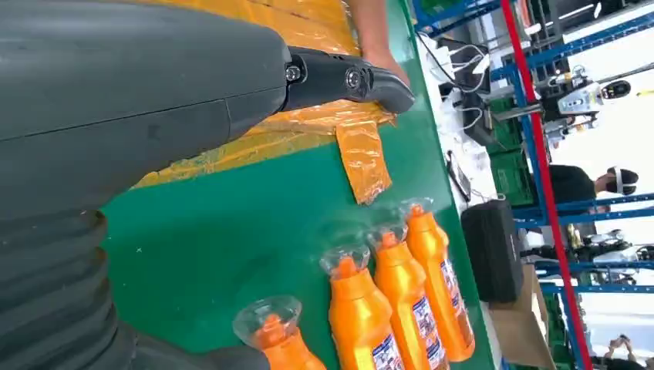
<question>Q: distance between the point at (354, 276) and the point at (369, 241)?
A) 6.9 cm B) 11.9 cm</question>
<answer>B</answer>
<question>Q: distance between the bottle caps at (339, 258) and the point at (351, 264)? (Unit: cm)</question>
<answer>2.2 cm</answer>
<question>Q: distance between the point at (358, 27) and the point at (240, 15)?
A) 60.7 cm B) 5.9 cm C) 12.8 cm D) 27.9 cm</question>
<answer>D</answer>
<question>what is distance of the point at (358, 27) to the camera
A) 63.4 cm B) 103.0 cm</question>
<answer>A</answer>
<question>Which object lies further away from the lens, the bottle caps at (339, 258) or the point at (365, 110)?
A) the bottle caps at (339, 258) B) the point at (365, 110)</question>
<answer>B</answer>
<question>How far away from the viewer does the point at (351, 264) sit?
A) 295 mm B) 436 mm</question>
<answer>B</answer>
